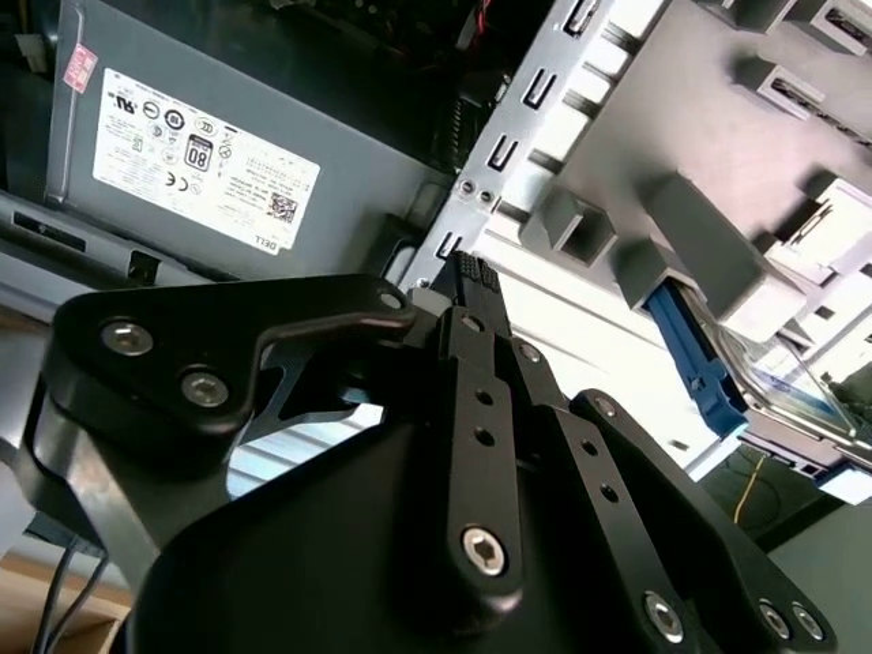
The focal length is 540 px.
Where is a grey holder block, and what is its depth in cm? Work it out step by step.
Position in the image: (760, 75)
Edges: (742, 64), (812, 108)
Size in the image = sqrt((812 - 742)^2 + (108 - 64)^2) = 83 px
Actual size ≈ 4.5 cm
Distance = focal length * actual size / size in the image = 540 * 4.5 / 83 = 29.3 cm
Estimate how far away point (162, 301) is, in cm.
8.3
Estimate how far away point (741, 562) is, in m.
0.085
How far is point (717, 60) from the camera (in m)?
0.302
